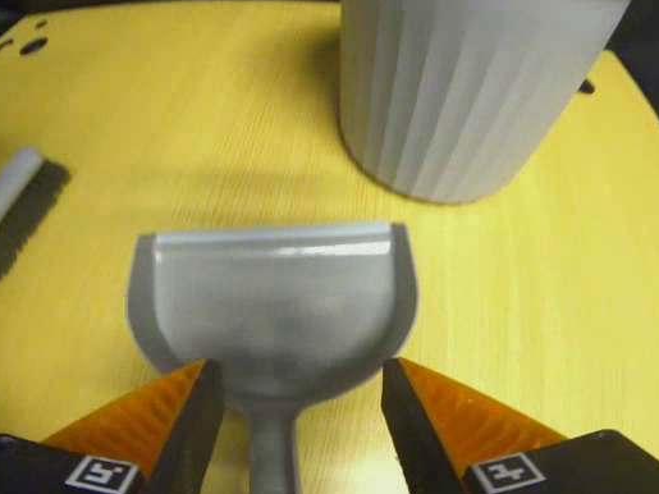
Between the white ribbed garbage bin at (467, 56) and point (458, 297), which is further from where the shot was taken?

point (458, 297)

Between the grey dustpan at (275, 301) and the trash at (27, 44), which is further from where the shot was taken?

the trash

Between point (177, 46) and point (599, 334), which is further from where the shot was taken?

point (177, 46)

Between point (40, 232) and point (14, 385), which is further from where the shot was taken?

point (40, 232)

